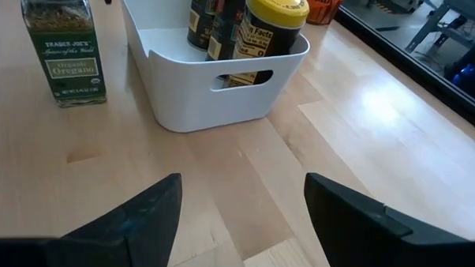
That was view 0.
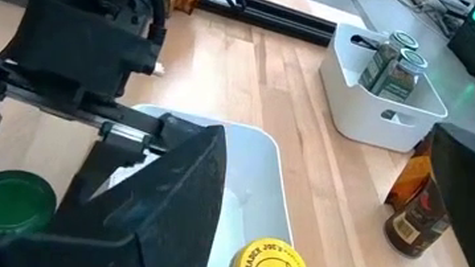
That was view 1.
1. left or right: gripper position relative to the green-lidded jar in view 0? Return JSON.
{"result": "right"}
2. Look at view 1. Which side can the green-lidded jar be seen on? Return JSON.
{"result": "left"}
